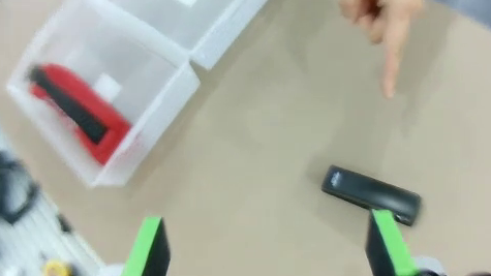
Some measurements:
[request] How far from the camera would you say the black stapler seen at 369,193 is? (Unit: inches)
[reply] Roughly 15.4in.
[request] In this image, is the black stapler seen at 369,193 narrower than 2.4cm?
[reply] No.
